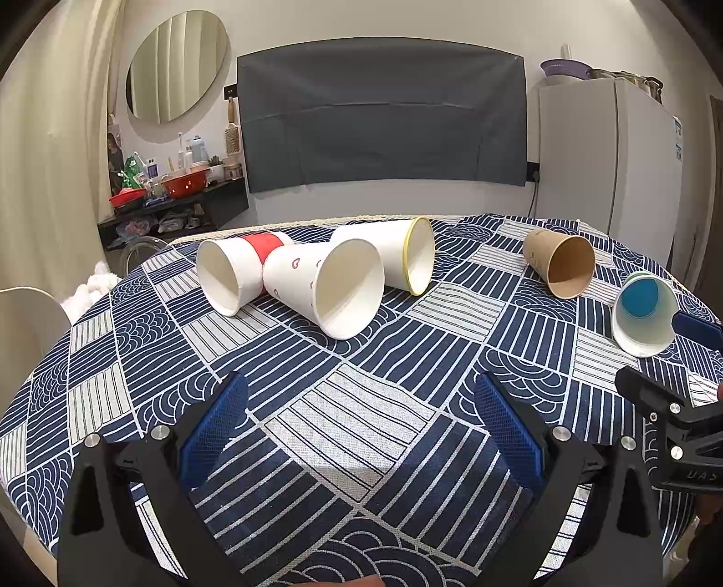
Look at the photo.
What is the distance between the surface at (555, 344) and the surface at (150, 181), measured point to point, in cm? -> 136.6 cm
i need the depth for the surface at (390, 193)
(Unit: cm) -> 103.4 cm
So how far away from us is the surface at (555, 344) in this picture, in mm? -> 186 mm
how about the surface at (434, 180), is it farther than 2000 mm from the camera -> nope
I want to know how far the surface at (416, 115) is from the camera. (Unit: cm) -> 87.7 cm
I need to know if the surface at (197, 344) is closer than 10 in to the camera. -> yep
